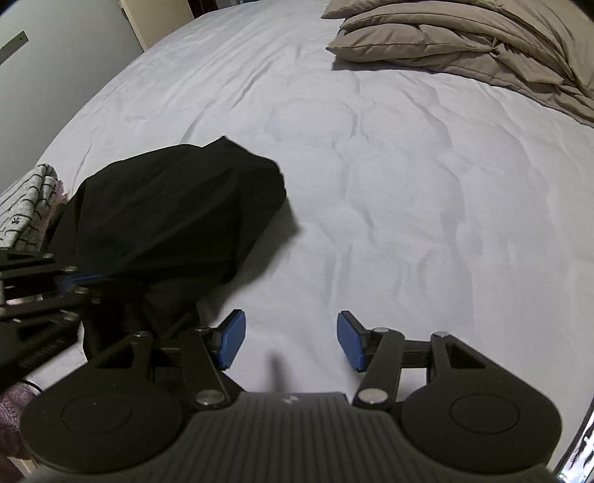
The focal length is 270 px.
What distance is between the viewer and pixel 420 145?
30.8cm

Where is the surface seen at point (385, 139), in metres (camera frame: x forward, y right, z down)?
(0.321, 0.118, -0.143)

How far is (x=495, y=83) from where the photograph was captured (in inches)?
14.19

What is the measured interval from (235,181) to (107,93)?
0.869 metres

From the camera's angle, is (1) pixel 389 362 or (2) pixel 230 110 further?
(2) pixel 230 110

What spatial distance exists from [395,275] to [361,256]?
0.036 metres

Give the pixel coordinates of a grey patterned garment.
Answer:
(26, 207)

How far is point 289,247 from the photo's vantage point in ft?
0.870

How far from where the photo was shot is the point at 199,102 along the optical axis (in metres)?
0.438

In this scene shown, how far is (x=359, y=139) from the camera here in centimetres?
32.5

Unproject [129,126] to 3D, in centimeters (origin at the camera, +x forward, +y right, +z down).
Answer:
(45.9, -33.5, -25.6)

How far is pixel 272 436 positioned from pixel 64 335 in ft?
0.467

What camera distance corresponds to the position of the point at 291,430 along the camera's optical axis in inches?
1.85

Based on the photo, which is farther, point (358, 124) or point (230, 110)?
point (230, 110)

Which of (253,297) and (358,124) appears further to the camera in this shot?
(358,124)

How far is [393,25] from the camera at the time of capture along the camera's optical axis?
363 mm

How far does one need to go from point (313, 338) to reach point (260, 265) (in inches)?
3.37

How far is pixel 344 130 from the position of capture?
337mm
